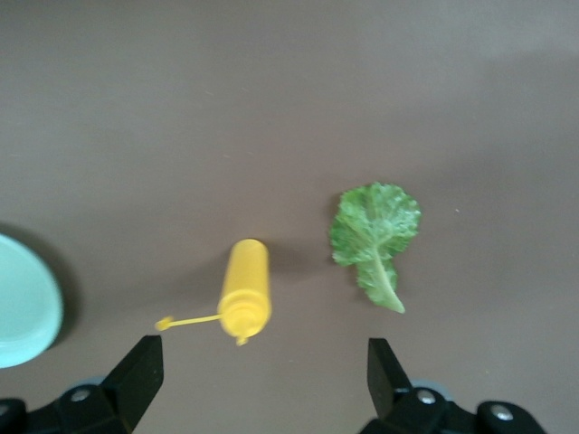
If the arm on the image's left takes whichever of the two is further left, which does it take, the lettuce leaf or the yellow squeeze bottle seen at (244, 307)?
(A) the lettuce leaf
(B) the yellow squeeze bottle
B
To group a napkin with the mint-green plate seen at (31, 298), which side of the photo, right or left, should it be placed on?
(A) left
(B) right
A
If a gripper meant to grasp the rightmost of the lettuce leaf or the yellow squeeze bottle seen at (244, 307) in the image slipped onto the other one, which did it end up grasping?
(A) the yellow squeeze bottle
(B) the lettuce leaf
A
